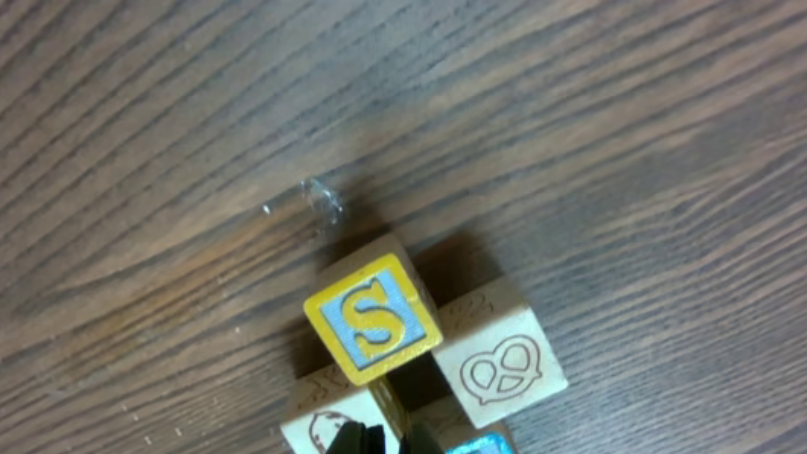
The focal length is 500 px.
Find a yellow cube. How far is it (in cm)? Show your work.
Position in the image: (369, 311)
Edges: (323, 340), (420, 284)
Size in the image = sqrt((420 - 323)^2 + (340 - 284)^2) = 112 px
Real size: about 3.1 cm
Depth = focal length * real size / size in the image = 500 * 3.1 / 112 = 13.8 cm
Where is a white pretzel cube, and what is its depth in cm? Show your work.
Position in the image: (495, 355)
Edges: (464, 295), (521, 408)
Size in the image = sqrt((521 - 464)^2 + (408 - 295)^2) = 127 px
Real size: about 3.8 cm
Depth = focal length * real size / size in the image = 500 * 3.8 / 127 = 15.0 cm
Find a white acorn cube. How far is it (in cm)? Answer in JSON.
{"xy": [329, 402], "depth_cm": 14.6}
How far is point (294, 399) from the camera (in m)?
0.161
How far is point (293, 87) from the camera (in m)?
0.150
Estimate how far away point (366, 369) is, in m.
0.141
